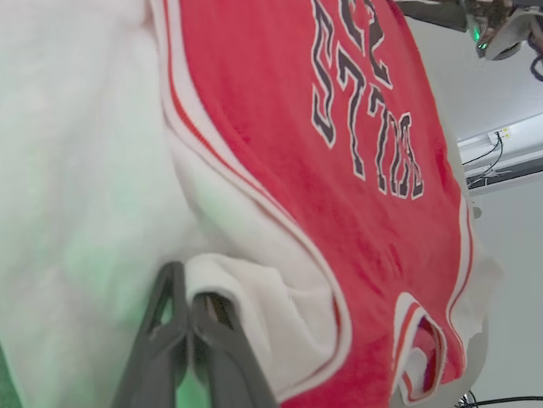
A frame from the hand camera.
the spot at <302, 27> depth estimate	182 mm
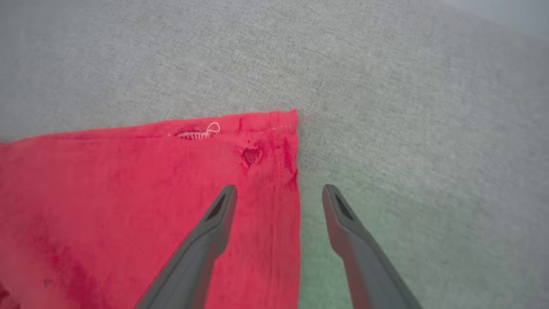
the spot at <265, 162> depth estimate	141 mm
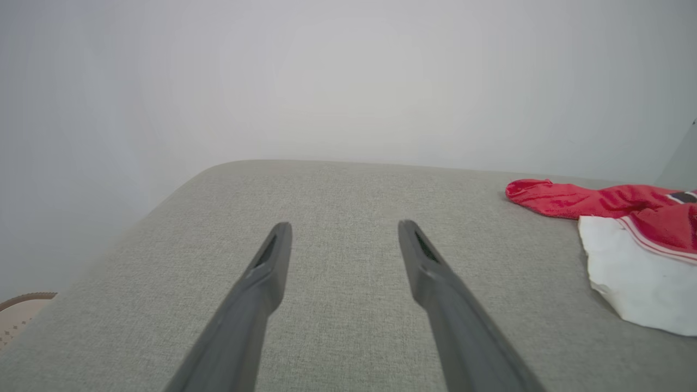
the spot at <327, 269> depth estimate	261 mm
